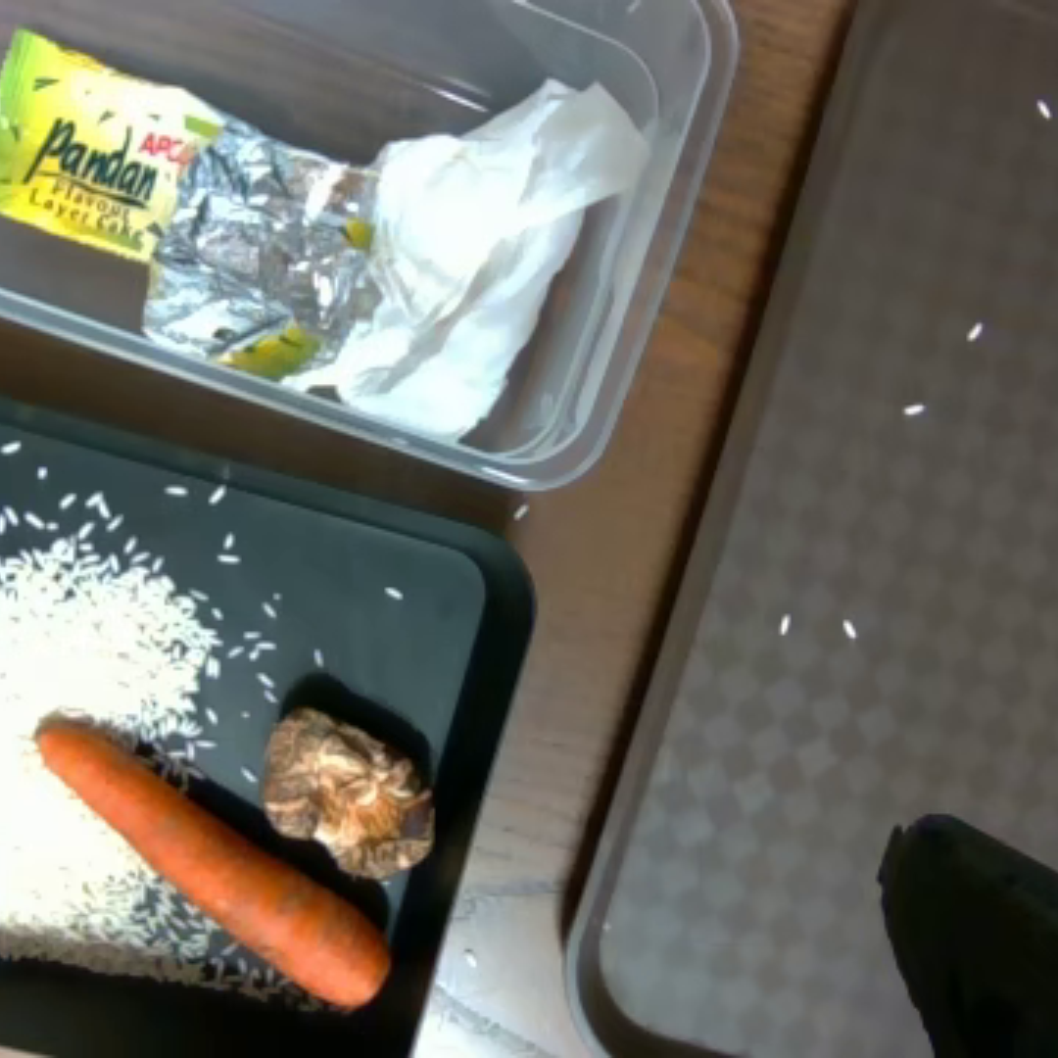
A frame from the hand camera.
Question: Tap the carrot on its right side, camera view. Does the carrot end up closer or farther, relative to the white tissue?
Answer: Farther

Question: Which side of the white tissue needs a block so the carrot can't slide sideways into it, left or right, from the camera's view?
Answer: Left

Question: Sweeping your gaze up the frame from its lower edge, which would you notice first, the carrot or the crumpled wrapper?
Answer: The carrot

Question: Which side of the image centre is crowded by the crumpled wrapper, right or left?
Answer: Left

